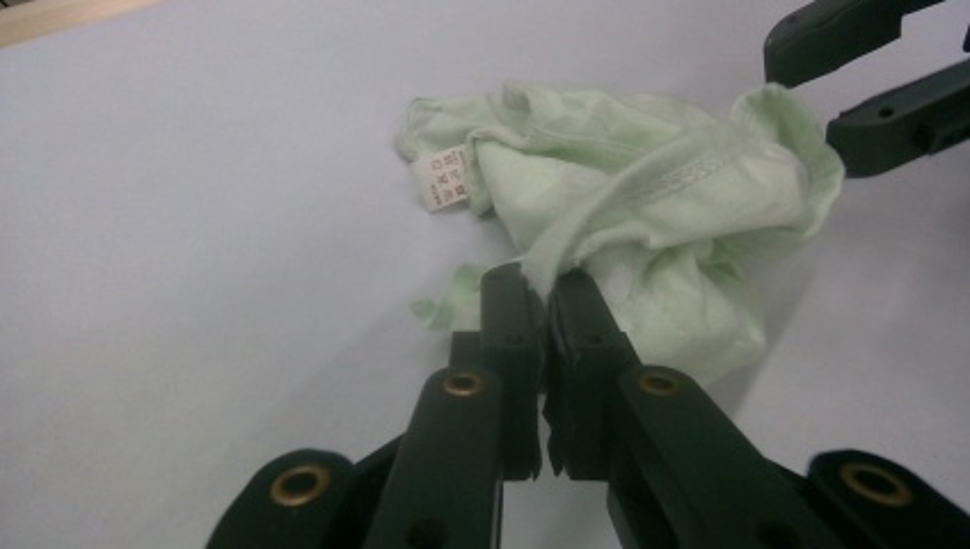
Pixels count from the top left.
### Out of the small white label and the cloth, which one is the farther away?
The small white label.

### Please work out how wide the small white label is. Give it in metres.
0.019 m.

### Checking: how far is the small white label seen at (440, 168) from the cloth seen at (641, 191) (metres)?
0.102 m.

